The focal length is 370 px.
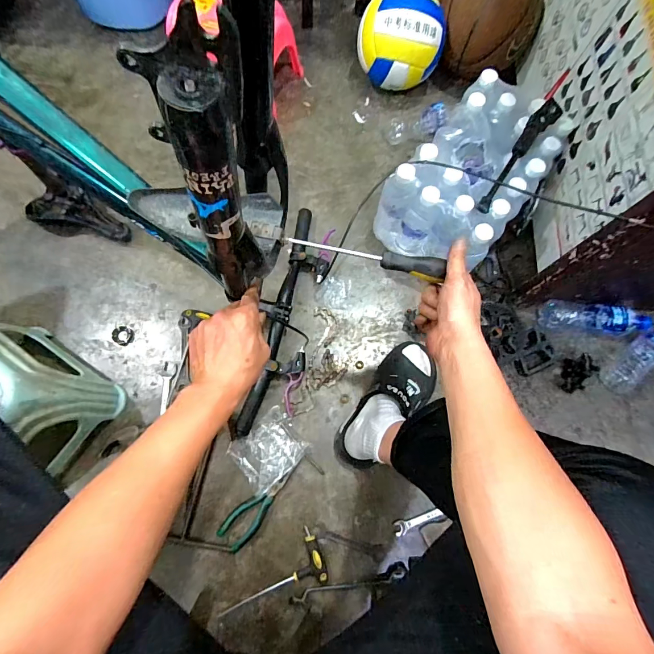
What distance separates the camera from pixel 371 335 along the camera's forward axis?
82.3cm

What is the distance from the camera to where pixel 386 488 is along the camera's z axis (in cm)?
73.4

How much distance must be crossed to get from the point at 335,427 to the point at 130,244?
2.059 ft

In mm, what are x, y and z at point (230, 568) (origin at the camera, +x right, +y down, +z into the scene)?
(-178, 445, 684)

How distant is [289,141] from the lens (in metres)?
0.926

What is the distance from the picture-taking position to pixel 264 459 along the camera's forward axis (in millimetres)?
732

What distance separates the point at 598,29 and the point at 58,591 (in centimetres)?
109.2

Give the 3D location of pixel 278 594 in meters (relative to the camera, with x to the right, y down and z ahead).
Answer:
(-0.087, 0.485, 0.674)

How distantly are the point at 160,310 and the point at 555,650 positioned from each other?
2.714 ft

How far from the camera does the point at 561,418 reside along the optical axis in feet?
2.589

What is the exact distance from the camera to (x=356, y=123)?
976 millimetres

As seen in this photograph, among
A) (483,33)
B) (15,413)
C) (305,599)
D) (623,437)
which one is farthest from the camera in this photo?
(483,33)

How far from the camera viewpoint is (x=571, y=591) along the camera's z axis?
0.760 feet

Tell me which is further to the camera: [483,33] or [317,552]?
[483,33]

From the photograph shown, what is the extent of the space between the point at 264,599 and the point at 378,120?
110.0 centimetres

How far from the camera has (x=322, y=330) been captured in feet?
2.684

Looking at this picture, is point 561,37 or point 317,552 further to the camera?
point 561,37

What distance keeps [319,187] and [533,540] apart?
0.846 meters

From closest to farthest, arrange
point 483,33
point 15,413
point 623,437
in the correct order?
point 15,413, point 623,437, point 483,33

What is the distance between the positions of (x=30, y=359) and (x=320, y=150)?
0.771 m

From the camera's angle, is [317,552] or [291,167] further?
[291,167]

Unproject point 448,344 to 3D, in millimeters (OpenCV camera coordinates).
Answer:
(134, 19, 410)

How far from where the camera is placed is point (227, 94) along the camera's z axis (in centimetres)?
20.4
